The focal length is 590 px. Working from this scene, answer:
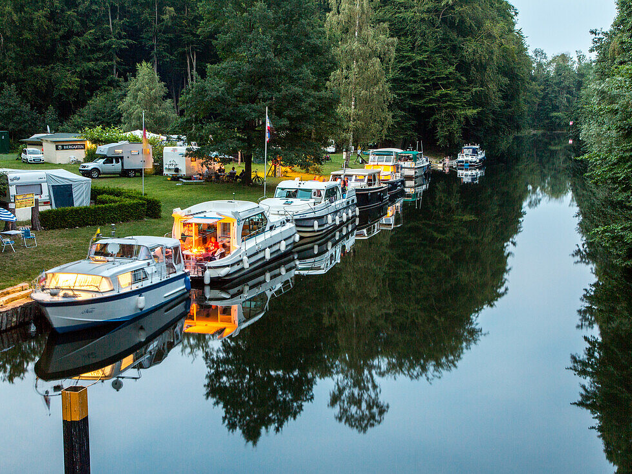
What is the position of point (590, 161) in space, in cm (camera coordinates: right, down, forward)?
(1111, -306, 2354)

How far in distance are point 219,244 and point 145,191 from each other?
17.1 metres

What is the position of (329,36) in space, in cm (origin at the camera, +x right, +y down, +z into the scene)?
(102, -1501, 4405)

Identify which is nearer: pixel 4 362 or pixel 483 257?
pixel 4 362

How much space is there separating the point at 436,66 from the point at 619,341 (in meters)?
58.4

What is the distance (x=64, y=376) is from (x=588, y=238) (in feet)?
86.1

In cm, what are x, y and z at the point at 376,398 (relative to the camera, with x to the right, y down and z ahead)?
(135, 359, 1303)

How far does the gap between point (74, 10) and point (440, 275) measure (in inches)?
2839

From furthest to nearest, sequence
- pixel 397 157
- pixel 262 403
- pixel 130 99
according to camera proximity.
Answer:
pixel 130 99 → pixel 397 157 → pixel 262 403

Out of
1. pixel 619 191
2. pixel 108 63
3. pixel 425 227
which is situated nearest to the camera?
pixel 619 191

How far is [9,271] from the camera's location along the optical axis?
17.9 metres

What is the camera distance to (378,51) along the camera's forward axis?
5438 cm

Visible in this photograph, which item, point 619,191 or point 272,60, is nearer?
point 619,191

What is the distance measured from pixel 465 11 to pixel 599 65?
1217 inches

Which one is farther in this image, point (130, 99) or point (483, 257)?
point (130, 99)

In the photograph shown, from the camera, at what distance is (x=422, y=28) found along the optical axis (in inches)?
2699

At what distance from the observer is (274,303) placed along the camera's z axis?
1872 centimetres

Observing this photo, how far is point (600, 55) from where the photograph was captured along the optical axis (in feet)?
142

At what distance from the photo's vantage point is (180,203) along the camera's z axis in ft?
106

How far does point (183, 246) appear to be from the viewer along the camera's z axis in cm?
2129

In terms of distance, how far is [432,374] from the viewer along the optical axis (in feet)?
46.6

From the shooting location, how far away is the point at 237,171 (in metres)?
49.8

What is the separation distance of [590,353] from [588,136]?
31.1m
